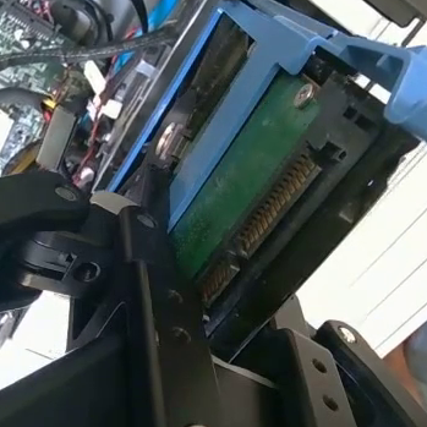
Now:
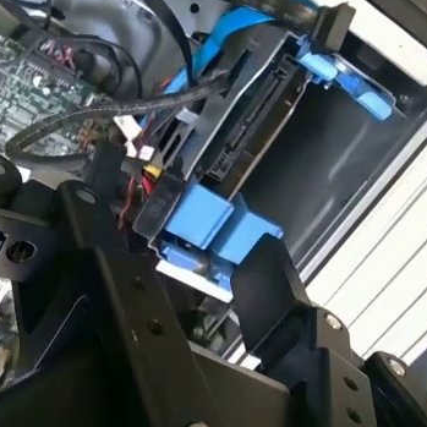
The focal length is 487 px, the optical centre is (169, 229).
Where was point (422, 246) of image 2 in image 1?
[413, 221]
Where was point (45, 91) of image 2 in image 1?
[25, 44]
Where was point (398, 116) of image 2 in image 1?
hidden
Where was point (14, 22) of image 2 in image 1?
out of view
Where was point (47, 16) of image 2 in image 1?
out of view
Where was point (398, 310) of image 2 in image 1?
[386, 285]
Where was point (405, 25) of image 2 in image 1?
out of view
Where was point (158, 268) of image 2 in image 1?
hidden
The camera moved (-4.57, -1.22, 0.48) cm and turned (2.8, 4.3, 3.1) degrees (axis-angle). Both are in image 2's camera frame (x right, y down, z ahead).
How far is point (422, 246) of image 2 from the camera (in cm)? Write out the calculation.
Match in image 1: (413, 221)
Lens distortion: small
With the camera's turn undone = (413, 221) rotated by (-2.8, -4.3, -3.1) degrees = (369, 233)
Parallax in x = 369 - 422 = -53 px
Pixels from centre = 369 - 169 = 200 px
Depth = (focal length * move right - pixels from centre * move ahead) / parallax = (487 * (-4.57) - 200 * 0.48) / (-53) = (-2225.59 - 96) / (-53) = -2321.59 / (-53) = 43.8 cm
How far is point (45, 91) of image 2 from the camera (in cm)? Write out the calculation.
Match in image 1: (25, 44)
Lens distortion: small
With the camera's turn undone = (25, 44) rotated by (-2.8, -4.3, -3.1) degrees = (-22, 75)
Parallax in x = -22 - 45 = -67 px
Pixels from centre = -22 - 169 = -191 px
Depth = (focal length * move right - pixels from centre * move ahead) / parallax = (487 * (-4.57) - (-191) * 0.48) / (-67) = (-2225.59 - (-91.68)) / (-67) = -2133.91 / (-67) = 31.8 cm
